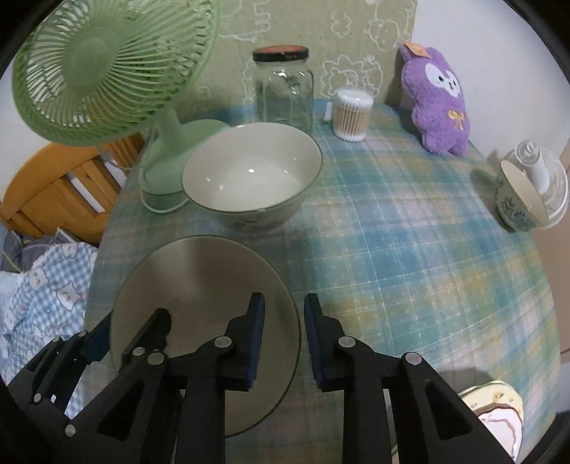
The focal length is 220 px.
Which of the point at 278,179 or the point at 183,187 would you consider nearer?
the point at 183,187

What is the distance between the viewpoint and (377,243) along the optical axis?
20.8 cm

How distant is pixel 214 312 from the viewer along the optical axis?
0.508 ft

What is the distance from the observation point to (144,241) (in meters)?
0.22

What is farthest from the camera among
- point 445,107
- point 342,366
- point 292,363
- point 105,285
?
point 445,107

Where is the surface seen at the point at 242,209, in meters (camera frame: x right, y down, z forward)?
(-0.040, -0.033, 0.205)

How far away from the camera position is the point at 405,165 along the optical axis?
10.55 inches

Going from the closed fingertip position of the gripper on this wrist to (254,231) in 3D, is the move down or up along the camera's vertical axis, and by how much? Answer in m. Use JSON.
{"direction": "up", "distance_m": 0.050}

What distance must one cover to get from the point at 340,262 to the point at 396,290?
0.201 feet

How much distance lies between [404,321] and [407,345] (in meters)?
0.02

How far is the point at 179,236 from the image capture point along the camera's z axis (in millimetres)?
224

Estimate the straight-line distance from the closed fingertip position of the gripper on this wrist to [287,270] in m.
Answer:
0.07

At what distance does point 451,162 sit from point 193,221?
40.8cm

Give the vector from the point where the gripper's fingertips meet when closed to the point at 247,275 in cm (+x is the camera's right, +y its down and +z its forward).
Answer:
(-2.4, -1.7, 0.7)

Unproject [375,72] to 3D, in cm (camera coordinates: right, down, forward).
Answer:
(17.3, -32.4, 29.2)

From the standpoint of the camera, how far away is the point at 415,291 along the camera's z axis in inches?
7.09

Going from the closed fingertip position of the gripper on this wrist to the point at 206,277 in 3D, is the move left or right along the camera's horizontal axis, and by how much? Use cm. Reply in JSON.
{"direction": "left", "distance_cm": 5.6}

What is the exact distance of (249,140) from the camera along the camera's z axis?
0.690ft

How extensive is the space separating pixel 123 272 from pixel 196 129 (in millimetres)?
240

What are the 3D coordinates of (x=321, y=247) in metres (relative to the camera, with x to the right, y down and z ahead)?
(0.037, 0.003, 0.209)

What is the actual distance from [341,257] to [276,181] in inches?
3.92

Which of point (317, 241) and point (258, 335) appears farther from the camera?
point (317, 241)

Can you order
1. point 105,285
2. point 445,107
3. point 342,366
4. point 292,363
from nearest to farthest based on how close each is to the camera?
point 342,366
point 292,363
point 105,285
point 445,107

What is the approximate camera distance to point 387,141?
0.973ft

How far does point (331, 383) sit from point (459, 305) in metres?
0.19

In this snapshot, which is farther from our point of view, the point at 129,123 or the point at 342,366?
the point at 129,123

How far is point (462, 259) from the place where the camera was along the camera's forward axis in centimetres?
19.1
